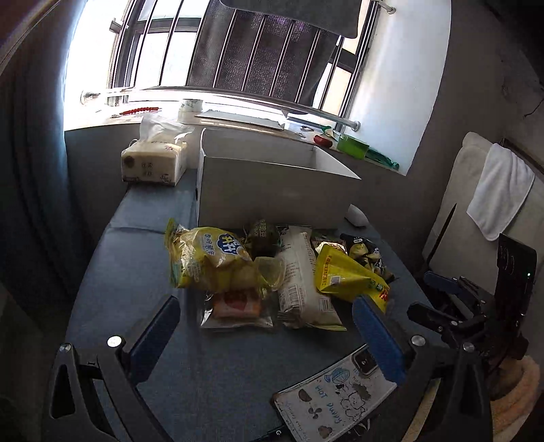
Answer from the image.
Operator: I need to know which is nearer the camera, point [370, 146] or the table seen at [119, 272].
Robot: table seen at [119, 272]
